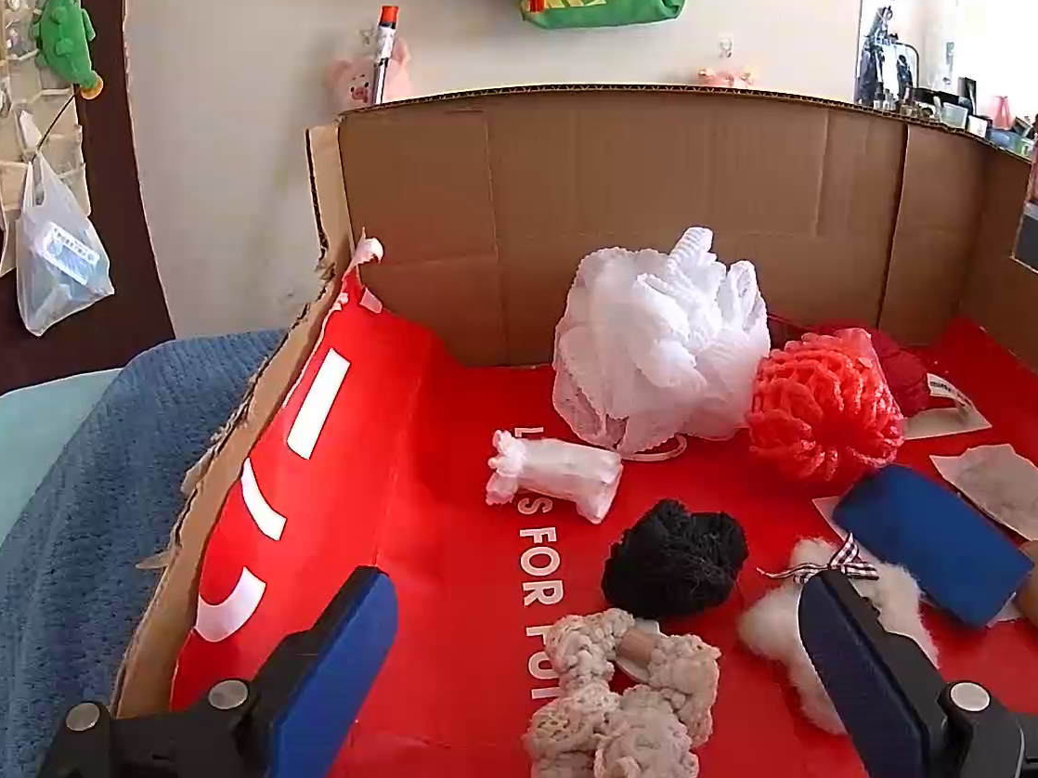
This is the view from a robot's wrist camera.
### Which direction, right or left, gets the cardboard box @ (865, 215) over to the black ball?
Left.

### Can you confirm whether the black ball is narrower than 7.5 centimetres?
Yes.

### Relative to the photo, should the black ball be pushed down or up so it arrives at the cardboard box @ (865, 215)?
Up.

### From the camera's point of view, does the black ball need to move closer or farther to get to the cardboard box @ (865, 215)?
Farther.

